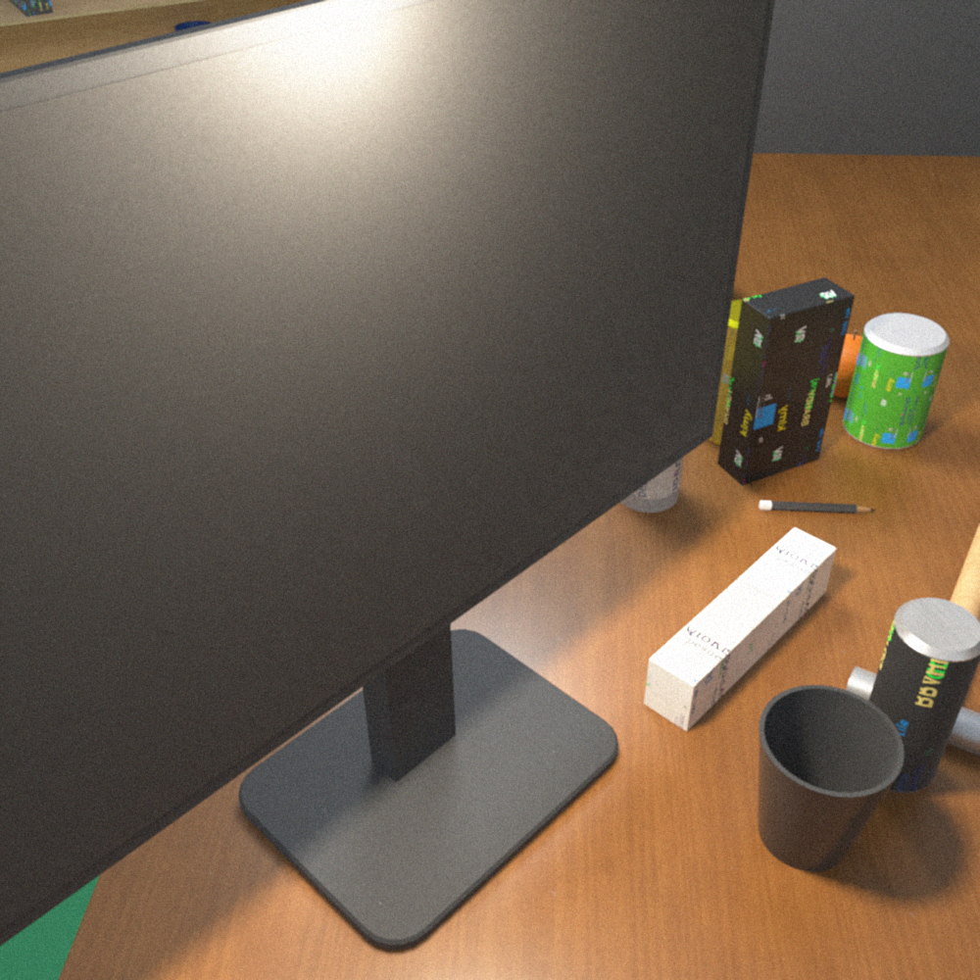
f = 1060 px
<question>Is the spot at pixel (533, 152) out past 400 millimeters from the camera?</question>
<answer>yep</answer>
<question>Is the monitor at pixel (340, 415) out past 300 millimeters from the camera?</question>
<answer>yep</answer>
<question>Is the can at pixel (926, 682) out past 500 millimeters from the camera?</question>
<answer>yep</answer>
